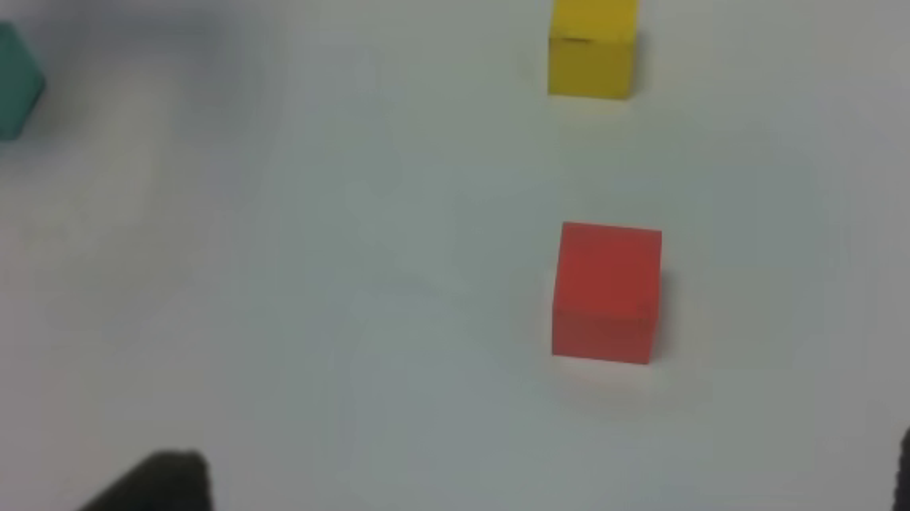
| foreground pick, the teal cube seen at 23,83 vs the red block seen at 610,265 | red block |
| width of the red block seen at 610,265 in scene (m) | 0.040 |
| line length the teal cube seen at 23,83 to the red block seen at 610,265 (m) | 0.307 |
